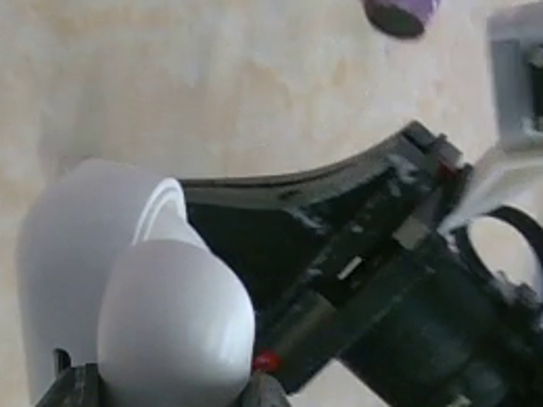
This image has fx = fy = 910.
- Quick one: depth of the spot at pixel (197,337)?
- That's 5.0 inches.
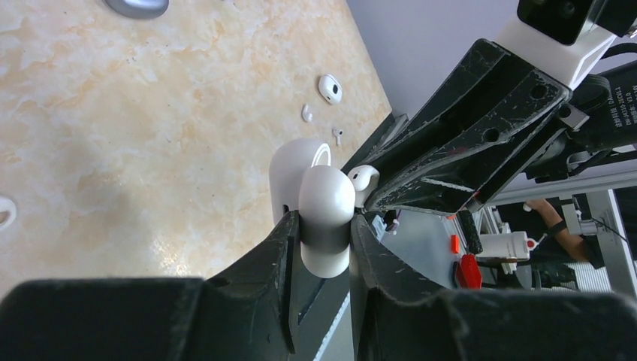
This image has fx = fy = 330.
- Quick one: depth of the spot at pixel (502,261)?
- That's 45.0 inches.
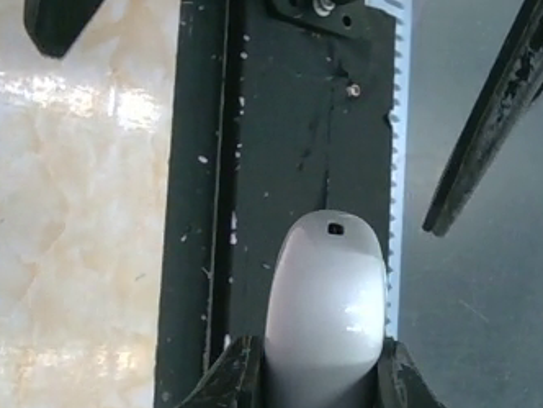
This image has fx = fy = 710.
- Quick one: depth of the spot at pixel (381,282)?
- That's 5.3 inches.
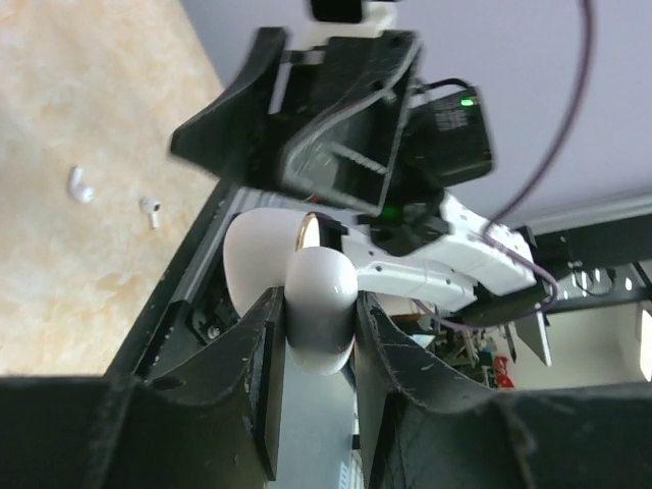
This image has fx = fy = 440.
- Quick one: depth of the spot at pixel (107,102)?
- That's 16.3 inches.
